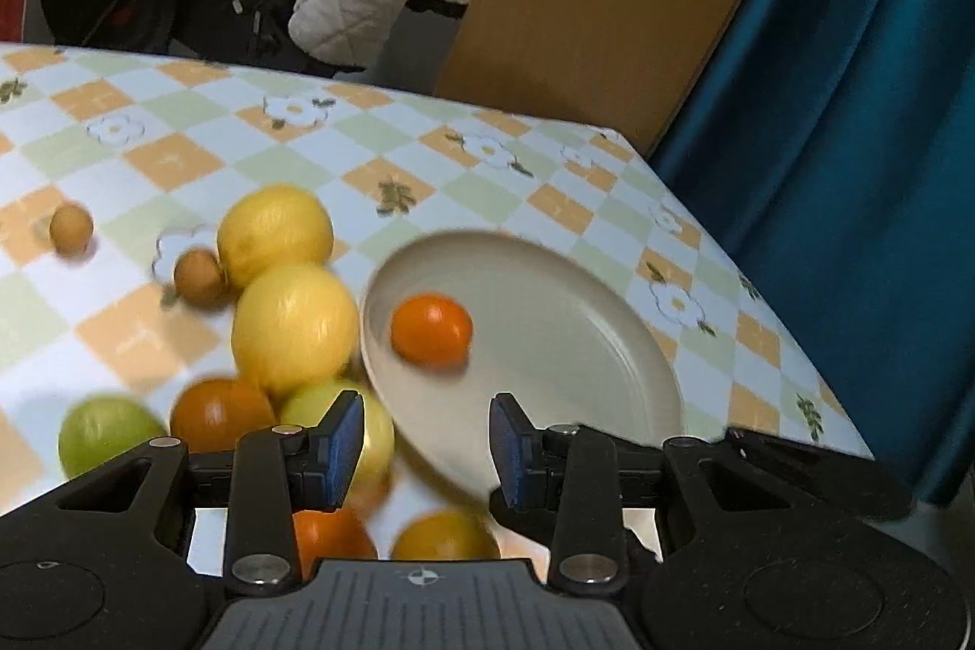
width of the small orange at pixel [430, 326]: 0.041 m
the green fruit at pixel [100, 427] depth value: 0.163 m
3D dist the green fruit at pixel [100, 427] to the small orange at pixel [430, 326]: 0.162 m
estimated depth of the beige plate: 0.335 m
